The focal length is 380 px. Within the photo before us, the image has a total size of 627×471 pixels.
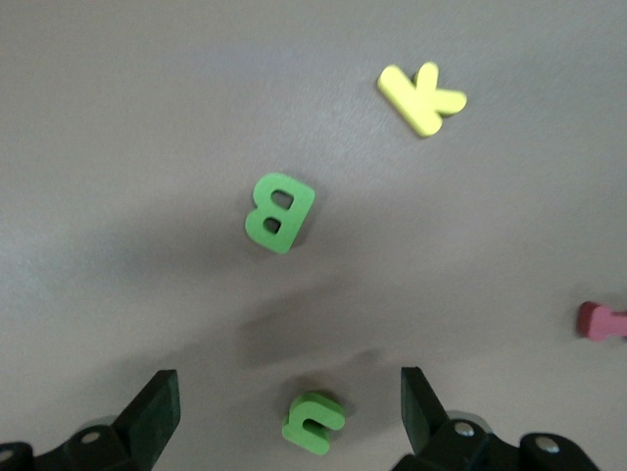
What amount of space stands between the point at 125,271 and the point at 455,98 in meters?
0.16

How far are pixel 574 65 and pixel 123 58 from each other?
19.0 cm

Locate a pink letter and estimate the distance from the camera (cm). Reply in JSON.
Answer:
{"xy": [600, 320], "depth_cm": 17.0}

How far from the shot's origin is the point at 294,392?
0.582ft

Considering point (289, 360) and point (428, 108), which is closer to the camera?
point (428, 108)

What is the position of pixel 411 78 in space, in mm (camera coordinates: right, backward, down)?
(41, -160, -67)

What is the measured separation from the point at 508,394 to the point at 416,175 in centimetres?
11.4

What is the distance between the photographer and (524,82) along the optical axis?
0.16 meters

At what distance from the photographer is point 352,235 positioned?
0.17m

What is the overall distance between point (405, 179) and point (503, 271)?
0.204 feet

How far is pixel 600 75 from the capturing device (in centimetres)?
16.1

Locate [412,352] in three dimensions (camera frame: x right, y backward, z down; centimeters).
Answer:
(4.5, -17.6, 5.4)

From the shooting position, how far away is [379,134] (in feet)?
0.53

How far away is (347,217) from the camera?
16.7cm

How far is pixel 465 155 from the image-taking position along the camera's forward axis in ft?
0.54

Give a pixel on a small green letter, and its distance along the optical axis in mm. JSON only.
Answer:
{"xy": [313, 422], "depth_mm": 180}

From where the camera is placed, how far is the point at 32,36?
0.15m
